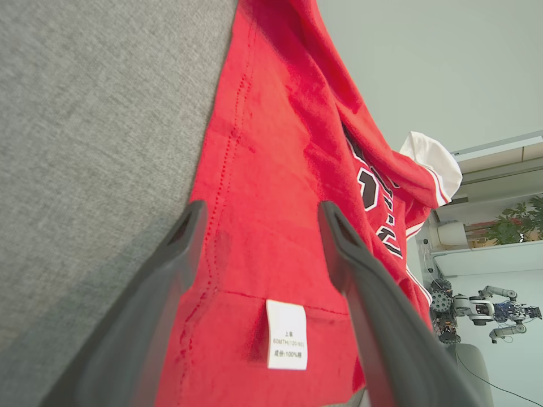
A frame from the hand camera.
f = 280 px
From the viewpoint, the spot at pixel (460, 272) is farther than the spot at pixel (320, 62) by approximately 291.4 centimetres.
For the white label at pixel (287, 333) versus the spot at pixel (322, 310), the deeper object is the spot at pixel (322, 310).
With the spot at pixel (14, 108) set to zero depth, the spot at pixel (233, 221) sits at 5.9 centimetres.
